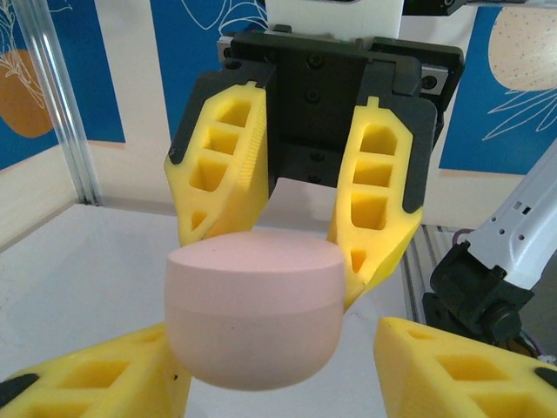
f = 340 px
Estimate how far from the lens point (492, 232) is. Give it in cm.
35.1 cm.
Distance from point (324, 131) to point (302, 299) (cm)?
10.2 cm.
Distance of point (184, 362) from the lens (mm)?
65 mm.
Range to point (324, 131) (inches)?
5.8 in.
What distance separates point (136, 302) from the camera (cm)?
51.1 cm.
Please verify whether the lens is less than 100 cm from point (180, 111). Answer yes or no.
Yes.
